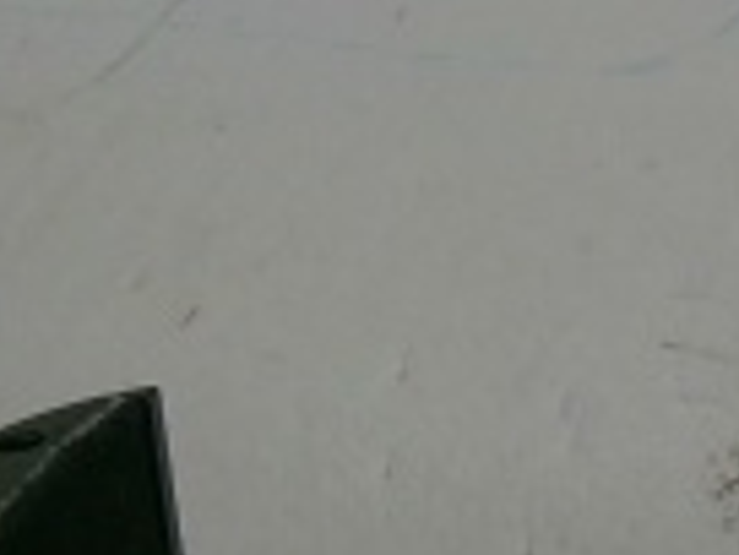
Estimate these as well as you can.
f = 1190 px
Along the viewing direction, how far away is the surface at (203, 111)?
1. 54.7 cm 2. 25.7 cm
2.
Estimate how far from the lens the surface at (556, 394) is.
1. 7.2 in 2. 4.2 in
1.
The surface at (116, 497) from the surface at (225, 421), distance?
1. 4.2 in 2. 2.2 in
1.
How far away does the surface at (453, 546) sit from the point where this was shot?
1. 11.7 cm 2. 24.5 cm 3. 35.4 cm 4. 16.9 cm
4.
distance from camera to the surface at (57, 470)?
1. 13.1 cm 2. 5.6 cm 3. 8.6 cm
3.
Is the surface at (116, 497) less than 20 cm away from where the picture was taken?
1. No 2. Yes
2.
